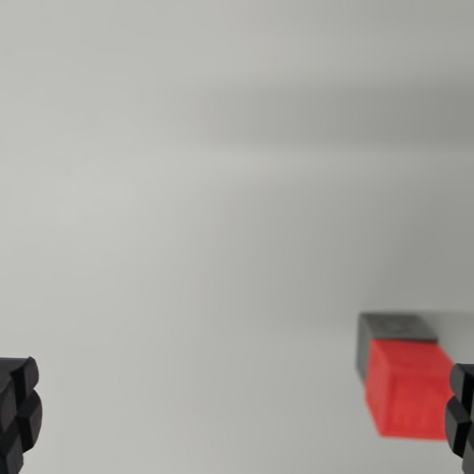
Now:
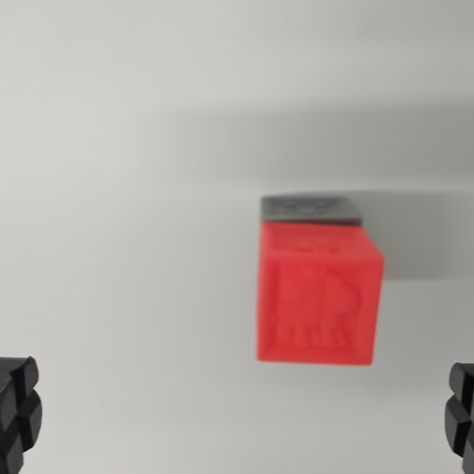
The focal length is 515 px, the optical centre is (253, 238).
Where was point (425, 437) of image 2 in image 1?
out of view
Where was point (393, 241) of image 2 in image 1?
[452, 346]
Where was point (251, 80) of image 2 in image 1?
[357, 237]
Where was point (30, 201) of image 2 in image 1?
[200, 313]
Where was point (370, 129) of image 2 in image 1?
[437, 271]
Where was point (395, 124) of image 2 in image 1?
[454, 268]
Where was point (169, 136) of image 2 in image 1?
[299, 272]
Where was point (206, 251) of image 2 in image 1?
[319, 349]
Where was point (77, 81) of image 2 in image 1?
[241, 236]
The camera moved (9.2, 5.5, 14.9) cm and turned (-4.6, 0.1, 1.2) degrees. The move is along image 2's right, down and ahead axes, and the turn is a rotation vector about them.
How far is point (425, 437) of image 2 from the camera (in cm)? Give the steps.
Match in image 1: out of view, so can't triangulate
Depth: about 37.1 cm
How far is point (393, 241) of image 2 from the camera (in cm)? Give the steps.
Match in image 1: (452, 346)
Lens distortion: small
Corrected for the turn = (452, 346) rotated by (4.6, -0.1, -1.2) degrees = (450, 299)
Disparity in y = 299 - 241 = 58 px
Pixels from centre = 299 - 238 = 61 px
Depth = (focal length * move down - pixels from centre * move ahead) / disparity = (515 * 5.5 - 61 * 14.9) / 58 = (2832.5 - 908.9) / 58 = 1923.6 / 58 = 33.2 cm
